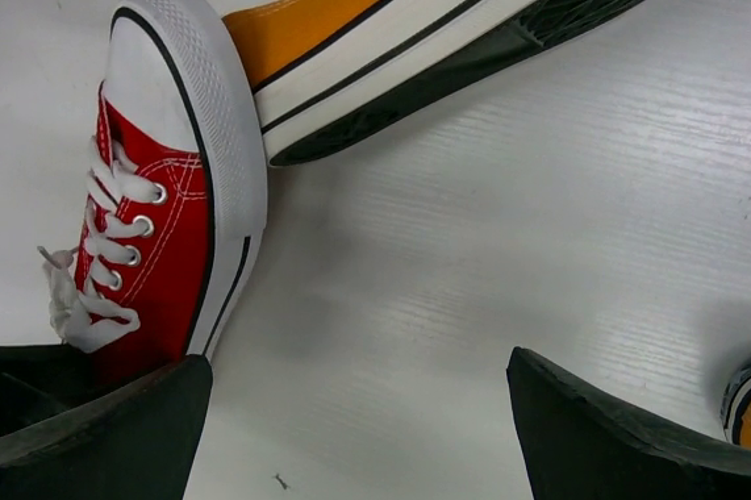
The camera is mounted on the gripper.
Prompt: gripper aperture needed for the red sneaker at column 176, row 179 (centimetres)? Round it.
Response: 7 cm

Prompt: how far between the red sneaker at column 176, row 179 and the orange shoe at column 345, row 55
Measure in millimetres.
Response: 83 mm

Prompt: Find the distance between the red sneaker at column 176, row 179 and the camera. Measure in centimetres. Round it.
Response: 21 cm

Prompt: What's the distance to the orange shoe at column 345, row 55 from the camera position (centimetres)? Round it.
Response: 19 cm

